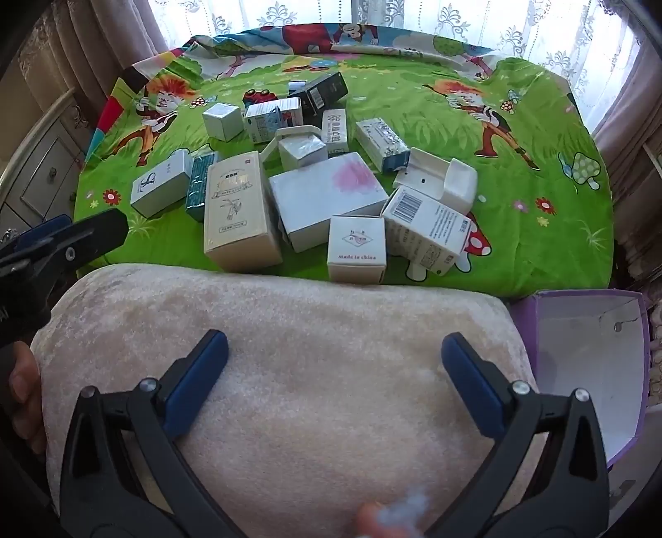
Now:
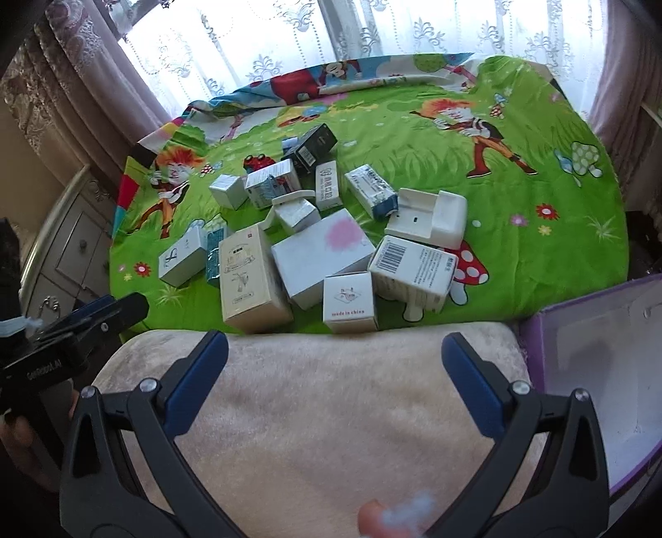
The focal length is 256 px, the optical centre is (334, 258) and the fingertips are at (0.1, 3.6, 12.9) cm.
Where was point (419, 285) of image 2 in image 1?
[434, 240]
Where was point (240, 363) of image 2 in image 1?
[226, 303]
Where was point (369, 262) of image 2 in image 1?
[382, 208]
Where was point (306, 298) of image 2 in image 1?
[304, 237]
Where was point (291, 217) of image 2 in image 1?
[297, 150]
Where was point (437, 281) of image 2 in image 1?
[452, 240]
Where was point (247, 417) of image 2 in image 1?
[239, 375]
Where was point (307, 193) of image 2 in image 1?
[316, 130]
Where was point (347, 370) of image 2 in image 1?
[363, 320]
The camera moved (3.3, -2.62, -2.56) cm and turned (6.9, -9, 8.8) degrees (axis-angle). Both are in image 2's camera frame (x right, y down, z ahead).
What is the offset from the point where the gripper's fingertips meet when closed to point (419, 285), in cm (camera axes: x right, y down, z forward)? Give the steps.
Match in image 1: (434, 240)
Lens distortion: small
With the camera's turn undone = (434, 240) rotated by (-6.9, 9, -8.8) degrees = (481, 251)
Parallax in x = 481 - 419 = 62 px
Pixels from centre = 481 - 334 = 147 px
Depth = (focal length * move right - pixels from centre * move ahead) / parallax = (256 * 3.3 - 147 * (-2.56)) / 62 = (844.8 - (-376.32)) / 62 = 1221.12 / 62 = 19.7 cm
Right of the camera ~ 6.8 cm
Down from the camera ~ 2.2 cm
Offset = (right, down, depth) - fingertips = (6.8, 2.2, 19.7) - (0.1, 3.6, 12.9) = (6.7, -1.4, 6.8) cm
Between the fingers? no
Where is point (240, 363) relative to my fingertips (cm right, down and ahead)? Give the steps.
Match in image 1: (226, 303)
Lens distortion: too large to triangulate
Depth by eye ~ 16.2 cm
Right of the camera ~ -6.7 cm
Down from the camera ~ 7.5 cm
Offset = (right, down, depth) - fingertips = (-6.7, 7.5, 16.2) - (0.1, 3.6, 12.9) = (-6.8, 3.9, 3.3) cm
Between the fingers? no
